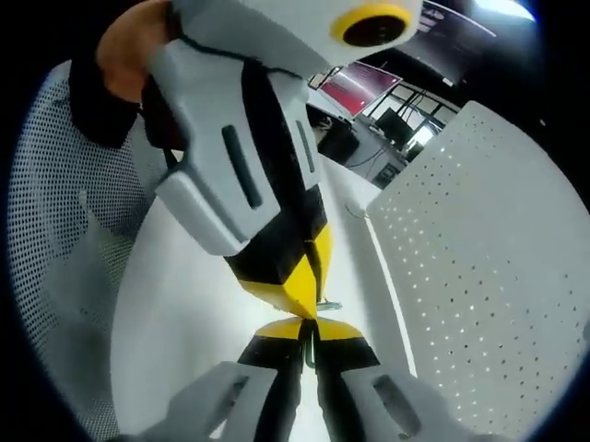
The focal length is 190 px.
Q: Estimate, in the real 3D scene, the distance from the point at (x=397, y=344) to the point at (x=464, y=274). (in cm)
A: 14.7
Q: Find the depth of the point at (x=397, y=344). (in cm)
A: 23.9
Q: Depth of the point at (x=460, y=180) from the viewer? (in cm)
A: 24.3
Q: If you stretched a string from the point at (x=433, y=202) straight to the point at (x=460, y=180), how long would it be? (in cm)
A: 6.5
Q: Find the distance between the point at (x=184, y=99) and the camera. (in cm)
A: 3.4
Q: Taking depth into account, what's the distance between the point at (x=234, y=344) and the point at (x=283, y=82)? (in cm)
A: 19.0
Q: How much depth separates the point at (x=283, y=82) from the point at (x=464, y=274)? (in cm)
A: 13.6
